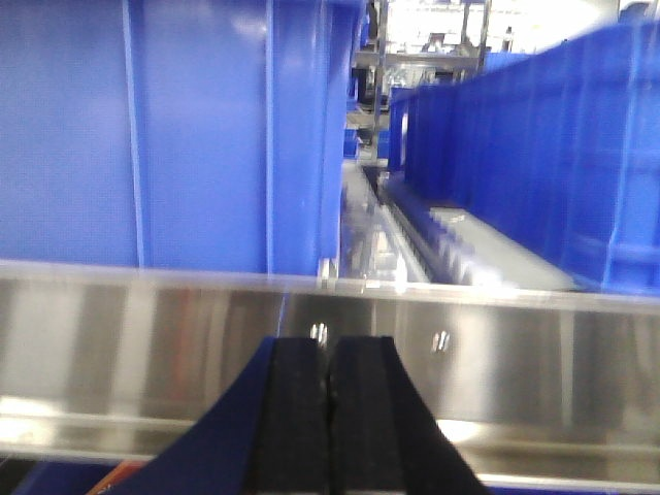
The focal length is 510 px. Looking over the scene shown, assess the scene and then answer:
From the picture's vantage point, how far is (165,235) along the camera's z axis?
0.26 m

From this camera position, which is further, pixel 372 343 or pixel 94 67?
pixel 94 67

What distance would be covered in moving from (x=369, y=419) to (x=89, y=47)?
224 millimetres

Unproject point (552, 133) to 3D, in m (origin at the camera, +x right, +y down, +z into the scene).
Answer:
(0.150, -0.058, 0.325)

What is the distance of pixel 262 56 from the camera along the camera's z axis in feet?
0.79

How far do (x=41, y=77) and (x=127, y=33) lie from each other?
1.83 inches

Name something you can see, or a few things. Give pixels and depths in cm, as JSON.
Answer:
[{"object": "shelf rail", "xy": [156, 341], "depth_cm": 23.6}]

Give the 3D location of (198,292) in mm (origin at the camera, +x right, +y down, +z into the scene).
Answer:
(-54, 31, 233)

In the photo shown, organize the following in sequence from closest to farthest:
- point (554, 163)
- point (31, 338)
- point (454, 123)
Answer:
point (31, 338) → point (554, 163) → point (454, 123)

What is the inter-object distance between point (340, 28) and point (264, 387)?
0.20 meters

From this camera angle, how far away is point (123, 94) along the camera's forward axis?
0.800 feet

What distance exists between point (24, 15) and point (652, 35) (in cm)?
31.4

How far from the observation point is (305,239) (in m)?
0.27

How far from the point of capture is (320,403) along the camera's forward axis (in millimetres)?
87

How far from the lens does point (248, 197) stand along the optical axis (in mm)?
261

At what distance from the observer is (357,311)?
26.0 centimetres

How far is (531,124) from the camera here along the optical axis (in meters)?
0.36

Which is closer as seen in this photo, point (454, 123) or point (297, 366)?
point (297, 366)
